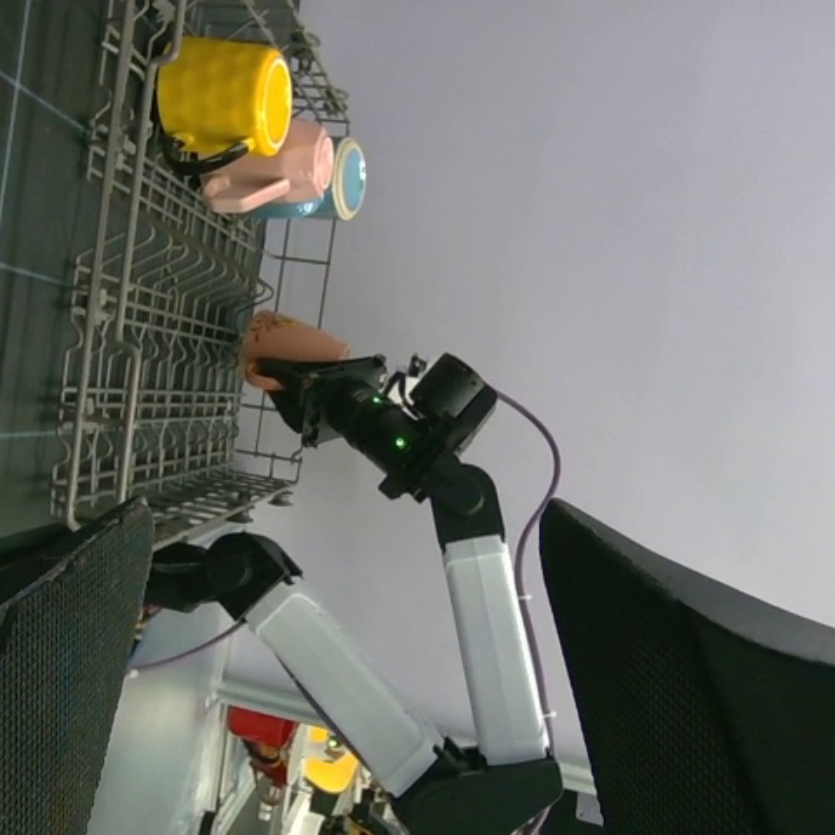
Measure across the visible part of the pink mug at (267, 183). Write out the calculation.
True span ≈ 12.0 cm
Edges: (220, 213), (331, 144)
Span in pixels = √((331 - 220)² + (213 - 144)²) = 131 px
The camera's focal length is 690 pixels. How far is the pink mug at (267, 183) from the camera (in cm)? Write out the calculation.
Distance from the camera = focal length · true span / span in pixels = 690 · 12.0 / 131 = 63.2 cm
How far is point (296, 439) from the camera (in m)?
0.865
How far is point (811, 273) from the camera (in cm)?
78.4
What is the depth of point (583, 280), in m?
0.832
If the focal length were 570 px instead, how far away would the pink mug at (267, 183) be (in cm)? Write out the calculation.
Distance from the camera = focal length · true span / span in pixels = 570 · 12.0 / 131 = 52.2 cm
